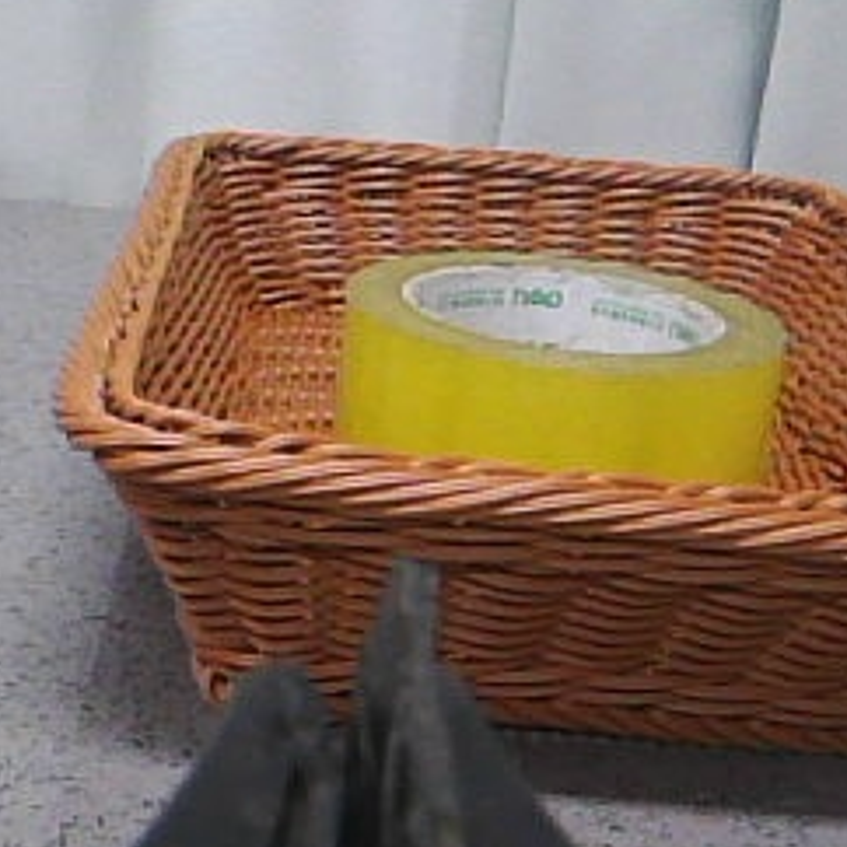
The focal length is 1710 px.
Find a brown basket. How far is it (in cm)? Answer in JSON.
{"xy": [719, 582], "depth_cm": 31.1}
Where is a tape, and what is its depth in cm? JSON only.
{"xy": [561, 369], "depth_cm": 38.6}
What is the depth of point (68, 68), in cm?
77.1
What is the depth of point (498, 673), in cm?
33.3
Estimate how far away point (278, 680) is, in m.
0.114
